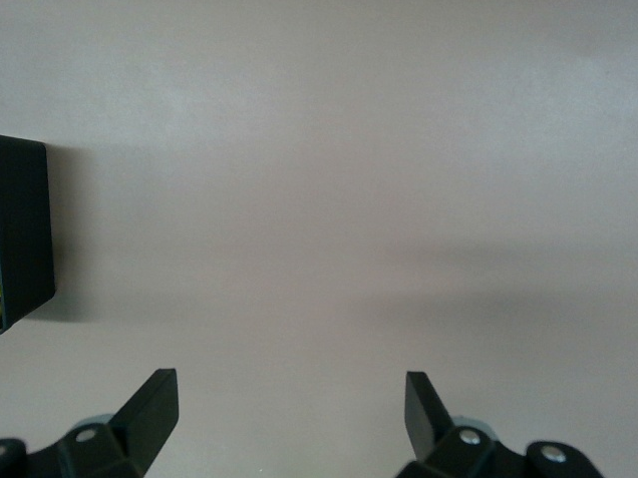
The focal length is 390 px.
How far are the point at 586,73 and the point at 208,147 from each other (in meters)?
0.50

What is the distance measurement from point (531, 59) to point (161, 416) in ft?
1.85

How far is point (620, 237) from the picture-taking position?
52.9 cm

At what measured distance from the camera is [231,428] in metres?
0.60

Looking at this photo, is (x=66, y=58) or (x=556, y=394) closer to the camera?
(x=66, y=58)

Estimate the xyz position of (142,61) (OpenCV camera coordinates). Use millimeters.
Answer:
(-228, -231, 502)

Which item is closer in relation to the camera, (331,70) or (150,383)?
(150,383)

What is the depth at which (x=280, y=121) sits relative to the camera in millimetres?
512

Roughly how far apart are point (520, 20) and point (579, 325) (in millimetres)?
425

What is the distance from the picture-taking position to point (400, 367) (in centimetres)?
57.1

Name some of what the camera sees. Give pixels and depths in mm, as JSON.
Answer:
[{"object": "tray", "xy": [23, 228], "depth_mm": 482}]

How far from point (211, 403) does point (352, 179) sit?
15.62 inches

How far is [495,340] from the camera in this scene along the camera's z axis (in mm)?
561

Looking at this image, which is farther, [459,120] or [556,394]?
[556,394]

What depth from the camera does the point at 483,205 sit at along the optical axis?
0.53 meters

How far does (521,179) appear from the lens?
0.52m

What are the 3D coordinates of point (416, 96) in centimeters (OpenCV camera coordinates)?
(12.7, -18.5, 50.2)

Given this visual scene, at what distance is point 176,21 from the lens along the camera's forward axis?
49.2cm
